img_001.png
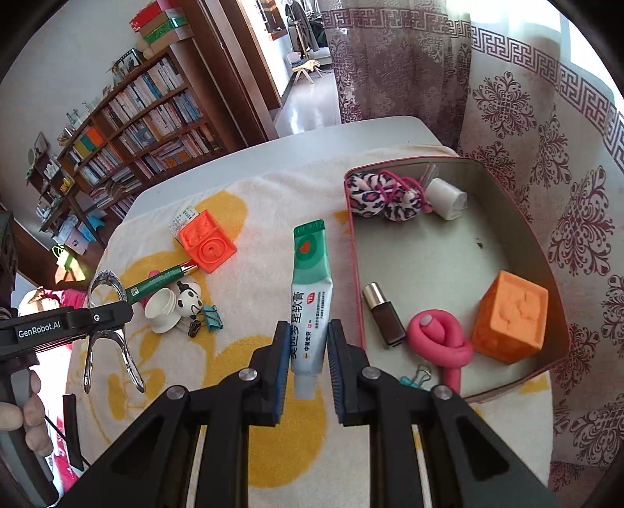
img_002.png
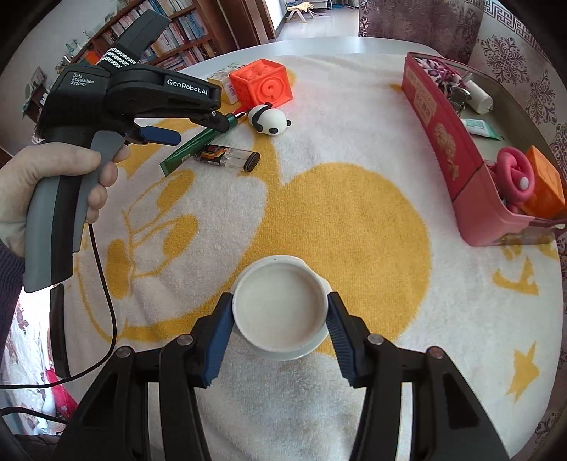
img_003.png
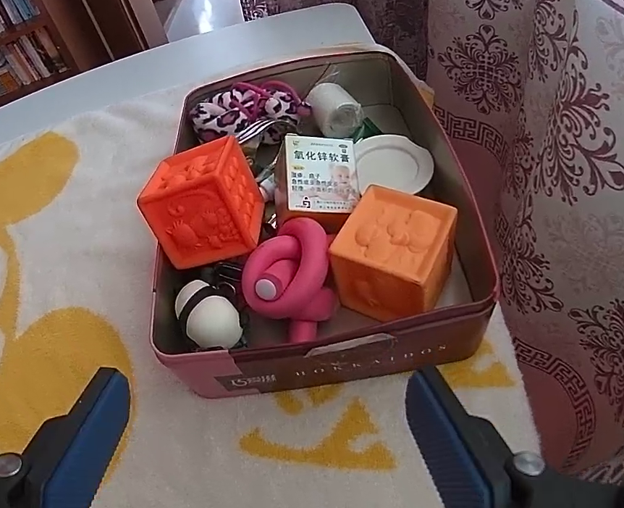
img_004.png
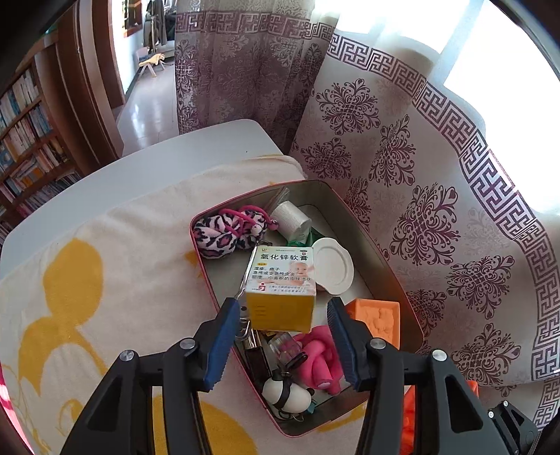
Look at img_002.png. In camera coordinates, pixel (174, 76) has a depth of 100mm.
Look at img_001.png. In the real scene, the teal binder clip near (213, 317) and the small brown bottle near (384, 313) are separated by 182mm, point to point.
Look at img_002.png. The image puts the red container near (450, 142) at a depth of 131mm.
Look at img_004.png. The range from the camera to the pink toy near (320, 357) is 180mm.
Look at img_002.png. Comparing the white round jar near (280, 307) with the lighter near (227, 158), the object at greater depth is the lighter.
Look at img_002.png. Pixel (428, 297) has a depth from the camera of 128mm.
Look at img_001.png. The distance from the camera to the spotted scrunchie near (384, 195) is 235mm.
